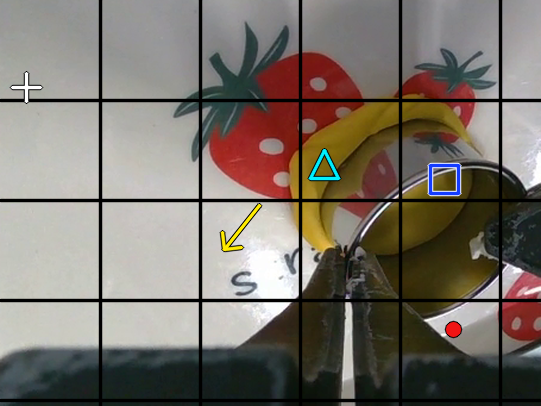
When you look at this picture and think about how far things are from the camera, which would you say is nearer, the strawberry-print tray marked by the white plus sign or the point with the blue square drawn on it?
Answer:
the strawberry-print tray marked by the white plus sign
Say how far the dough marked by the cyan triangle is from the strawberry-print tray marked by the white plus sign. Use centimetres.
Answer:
~7.8 cm
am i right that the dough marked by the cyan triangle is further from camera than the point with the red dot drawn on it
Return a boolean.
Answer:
false
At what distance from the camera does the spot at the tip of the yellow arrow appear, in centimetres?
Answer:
~17.0 cm
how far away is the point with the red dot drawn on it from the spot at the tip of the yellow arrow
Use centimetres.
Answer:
~12.4 cm
